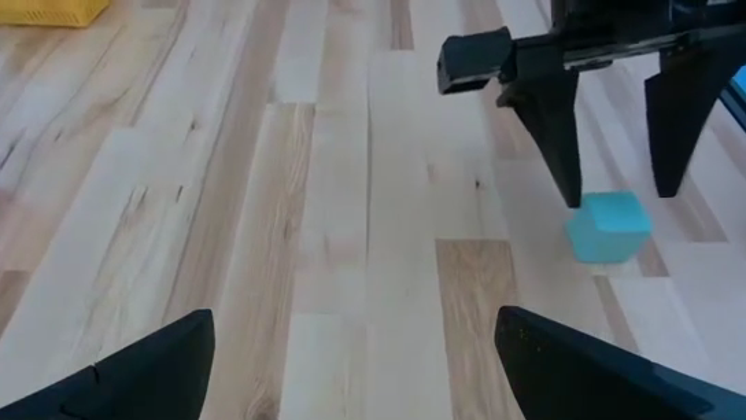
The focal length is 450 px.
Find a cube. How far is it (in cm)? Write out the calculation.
Location: (610, 227)
Endpoints: (606, 193), (610, 263)
Size in pixels = √((610 − 606)² + (263 − 193)²) = 70 px
True size ≈ 4.1 cm
Distance = focal length × true size / size in pixels = 450 × 4.1 / 70 = 26.4 cm
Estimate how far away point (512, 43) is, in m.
0.242
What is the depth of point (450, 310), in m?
0.259
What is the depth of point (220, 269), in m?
0.287
